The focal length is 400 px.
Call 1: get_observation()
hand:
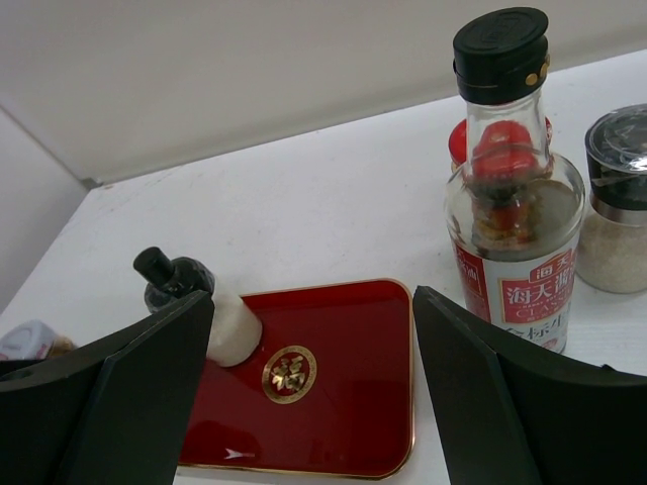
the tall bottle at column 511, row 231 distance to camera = 18.4 centimeters
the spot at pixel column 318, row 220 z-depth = 48.6 centimeters
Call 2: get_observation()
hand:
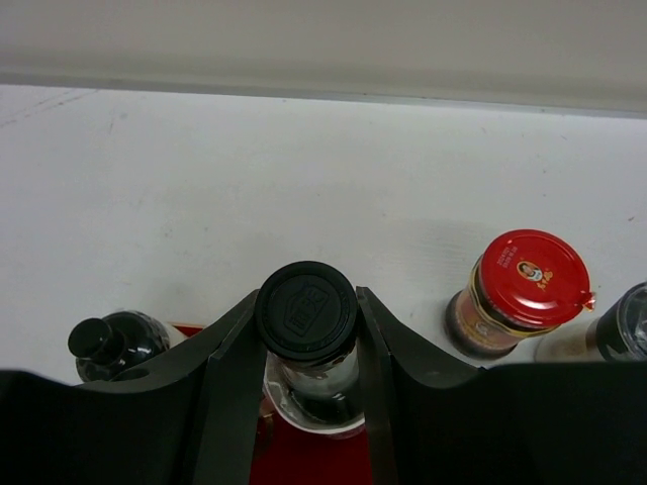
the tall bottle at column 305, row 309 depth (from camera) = 12.2 centimeters
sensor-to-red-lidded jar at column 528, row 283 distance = 24.5 centimeters
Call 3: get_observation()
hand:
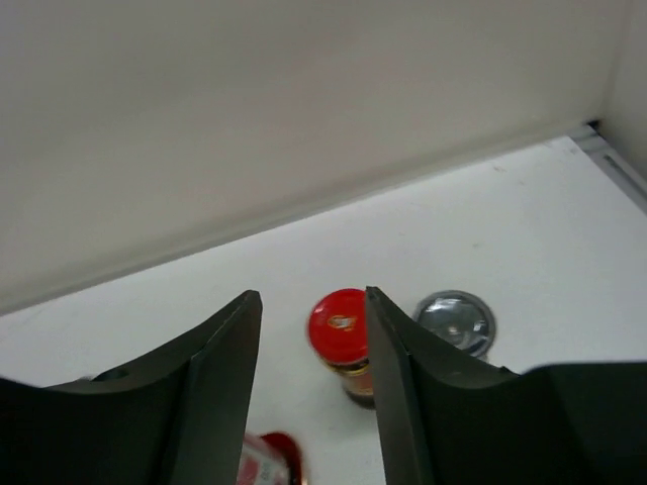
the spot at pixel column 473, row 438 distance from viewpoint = 5.0 centimeters
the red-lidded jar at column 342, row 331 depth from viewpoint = 31.4 centimeters
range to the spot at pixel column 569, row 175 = 51.1 centimeters
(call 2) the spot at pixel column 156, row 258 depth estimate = 42.3 centimeters
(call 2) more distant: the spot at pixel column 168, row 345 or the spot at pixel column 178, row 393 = the spot at pixel column 168, row 345
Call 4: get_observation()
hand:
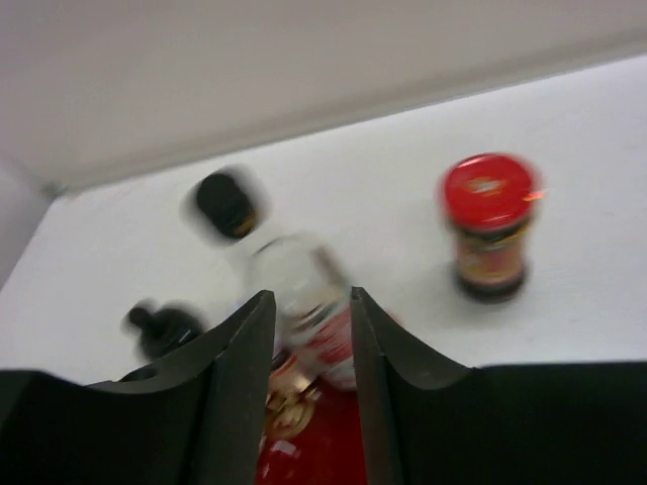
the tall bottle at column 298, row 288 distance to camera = 24.0 centimeters
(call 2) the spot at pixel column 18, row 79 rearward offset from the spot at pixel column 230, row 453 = 48.8 centimeters
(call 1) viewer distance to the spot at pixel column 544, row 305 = 21.6 centimeters
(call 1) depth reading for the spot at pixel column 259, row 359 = 39.0 centimeters
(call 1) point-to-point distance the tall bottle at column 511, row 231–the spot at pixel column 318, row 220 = 31.8 centimeters
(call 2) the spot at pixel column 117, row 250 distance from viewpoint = 43.0 centimeters
